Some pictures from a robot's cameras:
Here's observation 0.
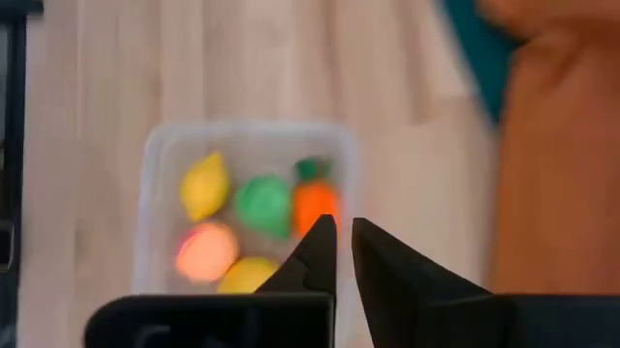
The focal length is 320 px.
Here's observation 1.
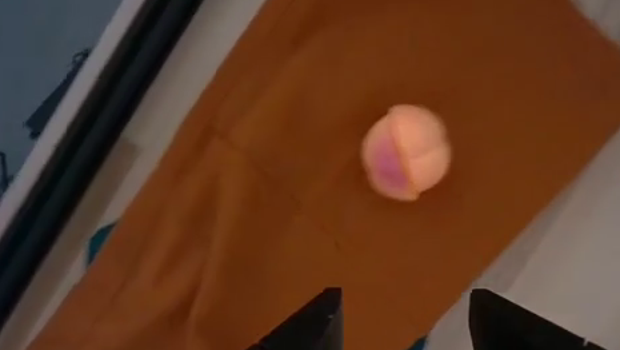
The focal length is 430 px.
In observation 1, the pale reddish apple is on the right.
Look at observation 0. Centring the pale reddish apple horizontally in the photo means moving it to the right.
